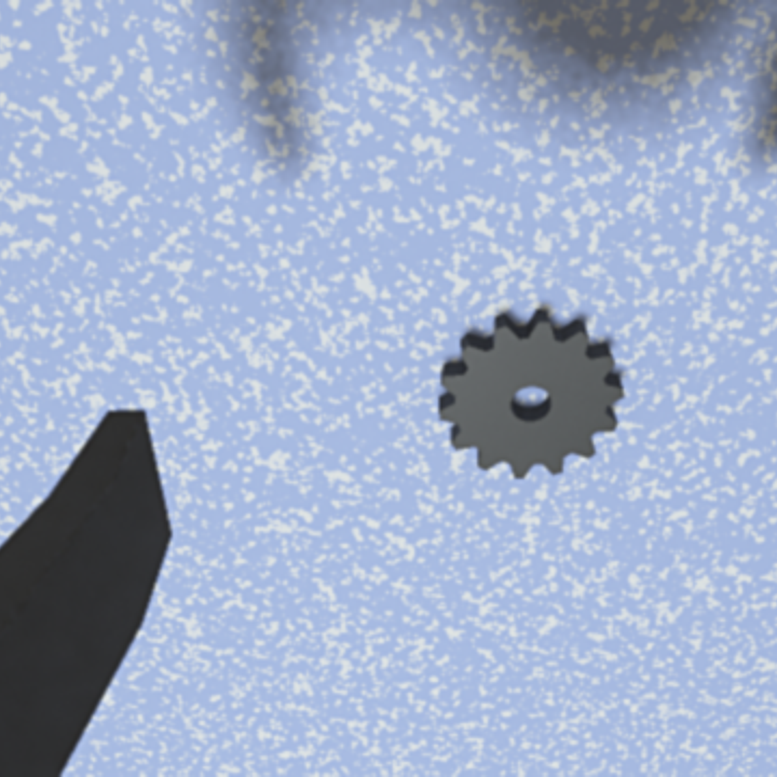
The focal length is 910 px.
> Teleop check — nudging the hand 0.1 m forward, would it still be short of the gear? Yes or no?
no
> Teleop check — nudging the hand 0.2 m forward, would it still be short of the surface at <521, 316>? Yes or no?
no
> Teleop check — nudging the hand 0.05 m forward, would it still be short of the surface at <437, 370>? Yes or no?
yes
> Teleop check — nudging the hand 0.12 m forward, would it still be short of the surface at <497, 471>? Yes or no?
no
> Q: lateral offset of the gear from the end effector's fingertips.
right 0.018 m
